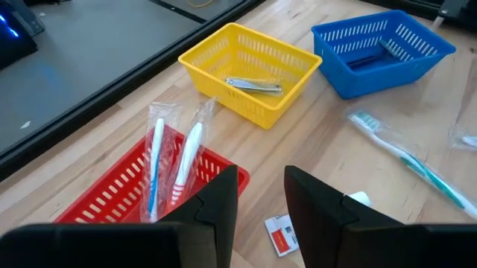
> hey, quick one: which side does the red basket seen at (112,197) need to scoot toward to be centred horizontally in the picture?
right
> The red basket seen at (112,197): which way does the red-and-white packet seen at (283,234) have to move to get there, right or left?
left
